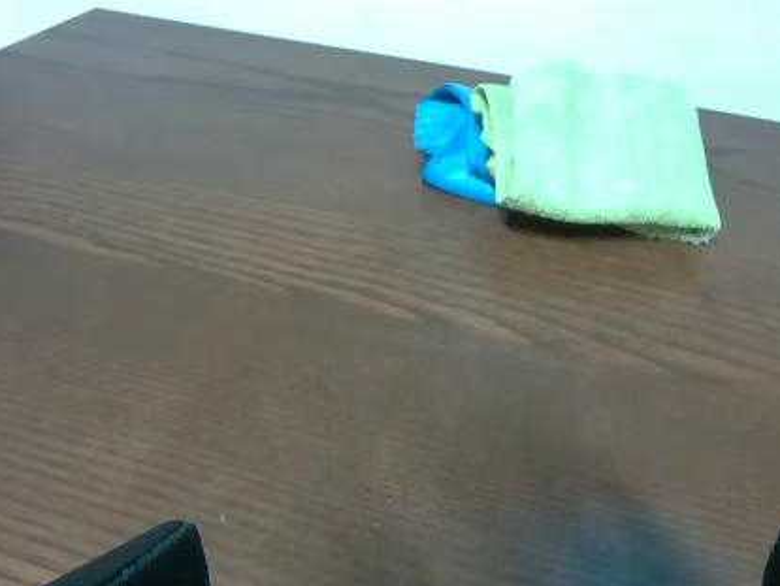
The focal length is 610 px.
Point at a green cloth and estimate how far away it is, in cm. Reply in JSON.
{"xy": [590, 132], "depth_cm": 38.9}
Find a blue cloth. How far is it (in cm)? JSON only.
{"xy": [447, 132], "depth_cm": 43.5}
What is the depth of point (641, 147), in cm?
39.1
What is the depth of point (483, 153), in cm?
41.4
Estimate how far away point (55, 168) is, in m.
0.419
